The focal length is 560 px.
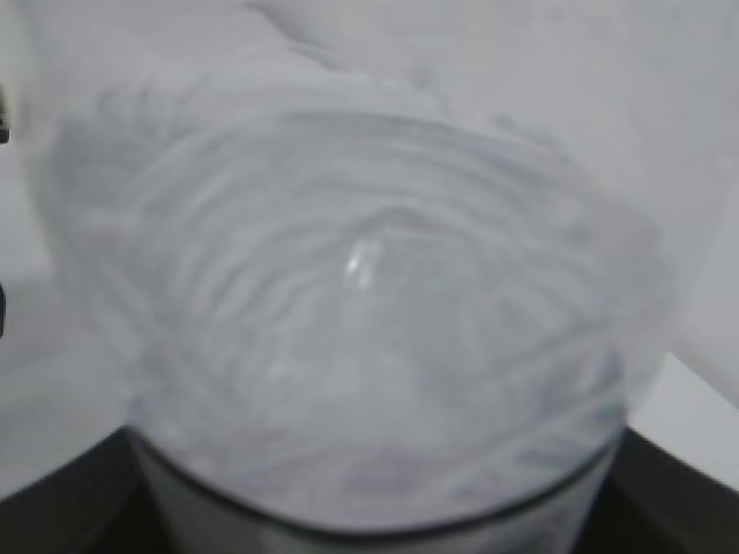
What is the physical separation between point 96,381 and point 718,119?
1.222ft

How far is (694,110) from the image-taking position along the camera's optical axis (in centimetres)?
34.1

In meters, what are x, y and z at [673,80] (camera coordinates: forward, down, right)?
(0.341, -0.106, 0.180)

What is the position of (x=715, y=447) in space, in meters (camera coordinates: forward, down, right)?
(0.348, 0.116, 0.209)

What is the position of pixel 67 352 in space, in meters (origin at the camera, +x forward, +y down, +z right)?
(0.293, 0.049, -0.156)

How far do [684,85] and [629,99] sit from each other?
3.0cm

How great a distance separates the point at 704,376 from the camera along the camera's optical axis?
0.371 meters

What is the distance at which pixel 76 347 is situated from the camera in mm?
296

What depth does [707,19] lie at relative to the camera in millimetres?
322

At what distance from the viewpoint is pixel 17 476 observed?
0.237 m

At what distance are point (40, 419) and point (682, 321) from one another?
0.370m

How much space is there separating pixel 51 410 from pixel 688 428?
35.8 cm

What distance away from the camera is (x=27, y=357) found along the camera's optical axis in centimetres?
28.3

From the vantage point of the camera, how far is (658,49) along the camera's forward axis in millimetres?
339

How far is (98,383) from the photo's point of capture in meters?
0.283

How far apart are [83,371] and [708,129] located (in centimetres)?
37.3

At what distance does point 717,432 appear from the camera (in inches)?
14.11
